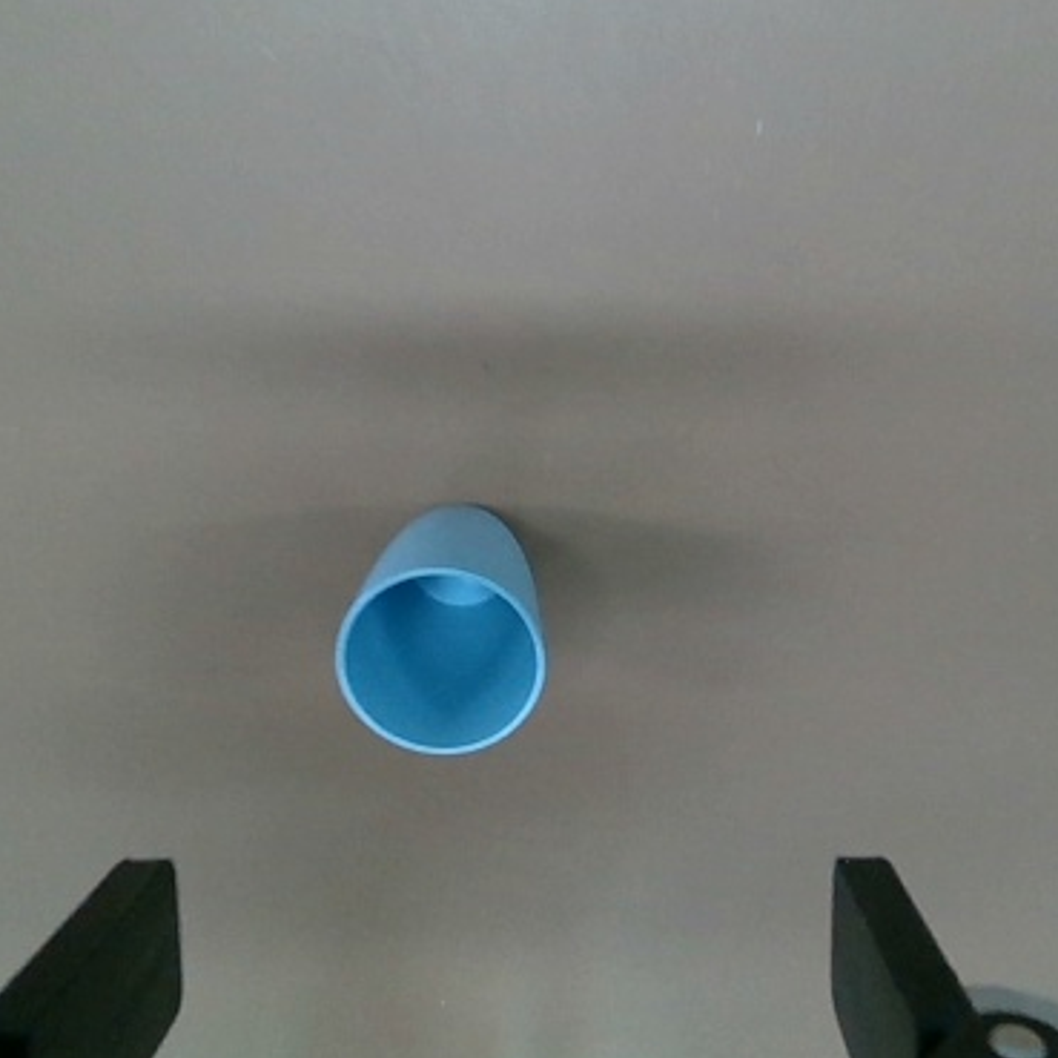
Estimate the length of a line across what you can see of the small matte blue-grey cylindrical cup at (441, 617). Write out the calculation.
Physical span ≈ 10.2 cm
Endpoints: (441, 508), (441, 752)
Span in the image = 752 − 508 = 244 px
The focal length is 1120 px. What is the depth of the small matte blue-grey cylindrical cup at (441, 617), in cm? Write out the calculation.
Depth = focal length × physical span / span in the image = 1120 × 10.2 / 244 = 46.8 cm
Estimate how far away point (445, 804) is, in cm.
55.5
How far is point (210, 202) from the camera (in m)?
0.454
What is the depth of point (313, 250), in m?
0.463
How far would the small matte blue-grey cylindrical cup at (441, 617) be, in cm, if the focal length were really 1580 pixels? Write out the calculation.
Depth = focal length × physical span / span in the image = 1580 × 10.2 / 244 = 66.0 cm
